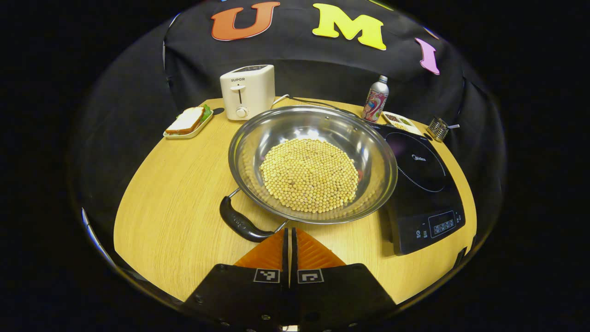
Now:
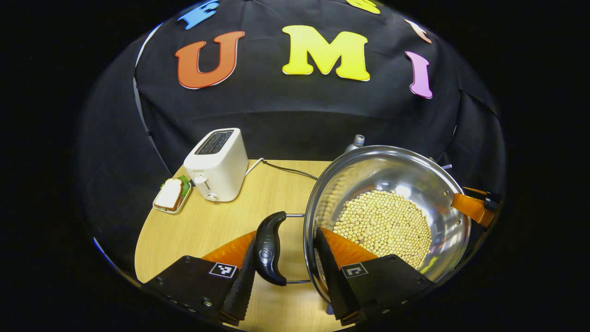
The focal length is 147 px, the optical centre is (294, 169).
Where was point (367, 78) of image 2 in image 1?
[384, 48]
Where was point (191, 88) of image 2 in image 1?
[224, 40]
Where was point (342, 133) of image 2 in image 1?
[362, 86]
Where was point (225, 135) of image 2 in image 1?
[259, 67]
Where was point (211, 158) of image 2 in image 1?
[251, 73]
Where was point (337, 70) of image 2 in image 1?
[359, 38]
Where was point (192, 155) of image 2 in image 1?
[229, 73]
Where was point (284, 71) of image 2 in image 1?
[313, 32]
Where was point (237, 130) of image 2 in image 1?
[270, 65]
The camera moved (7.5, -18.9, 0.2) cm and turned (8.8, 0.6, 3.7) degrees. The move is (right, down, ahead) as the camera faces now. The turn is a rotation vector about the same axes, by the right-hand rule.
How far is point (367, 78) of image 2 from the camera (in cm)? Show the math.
Same point in image 1: (384, 48)
Lens distortion: too large to triangulate
Estimated depth ≈ 41.6 cm
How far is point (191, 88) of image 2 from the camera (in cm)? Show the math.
Same point in image 1: (224, 40)
Lens distortion: too large to triangulate
Estimated depth ≈ 40.3 cm
